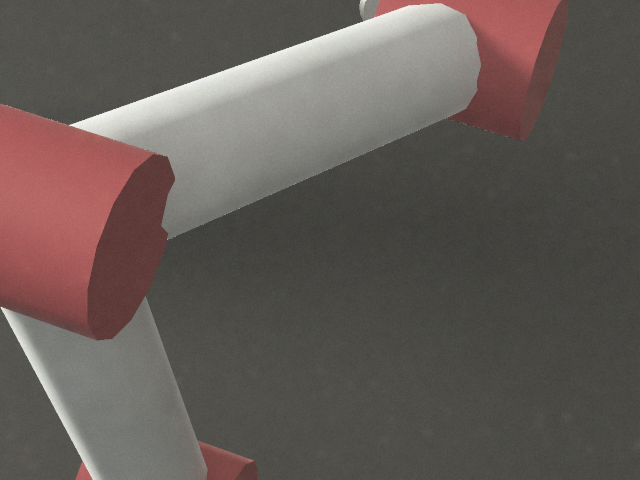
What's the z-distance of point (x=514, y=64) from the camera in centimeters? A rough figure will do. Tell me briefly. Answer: Looks like 56 cm.
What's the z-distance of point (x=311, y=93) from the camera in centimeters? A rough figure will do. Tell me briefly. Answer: Looks like 51 cm.
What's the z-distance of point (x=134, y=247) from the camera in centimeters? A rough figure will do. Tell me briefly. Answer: Looks like 45 cm.
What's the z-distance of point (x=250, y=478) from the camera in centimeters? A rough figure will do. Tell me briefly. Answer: Looks like 66 cm.
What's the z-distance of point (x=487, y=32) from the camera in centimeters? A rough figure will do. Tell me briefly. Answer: Looks like 57 cm.
